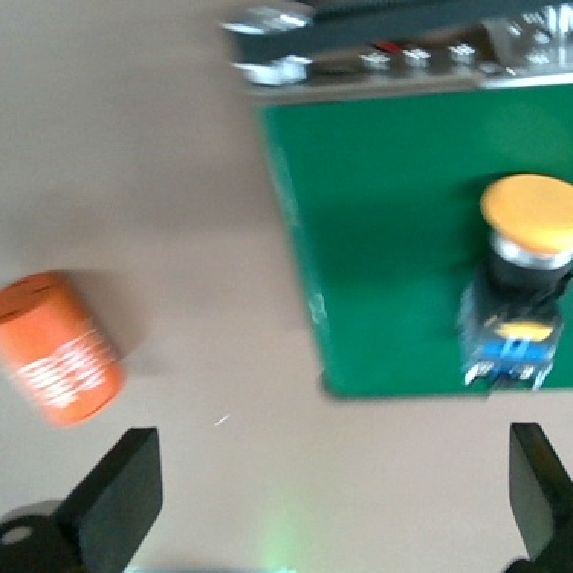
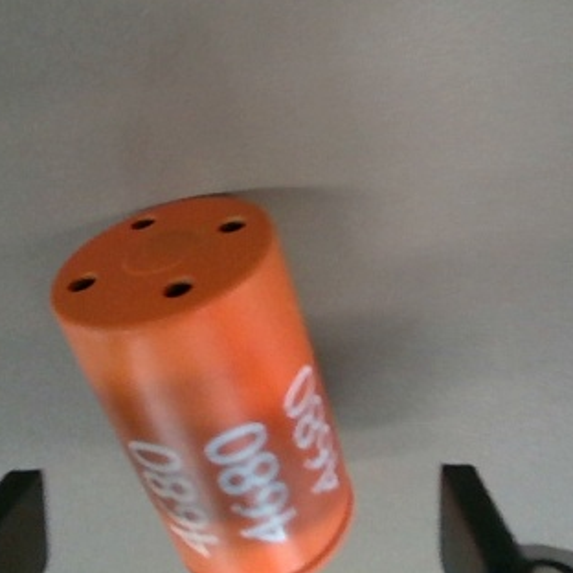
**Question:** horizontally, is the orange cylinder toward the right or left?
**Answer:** left

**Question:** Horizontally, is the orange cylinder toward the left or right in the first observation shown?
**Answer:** left

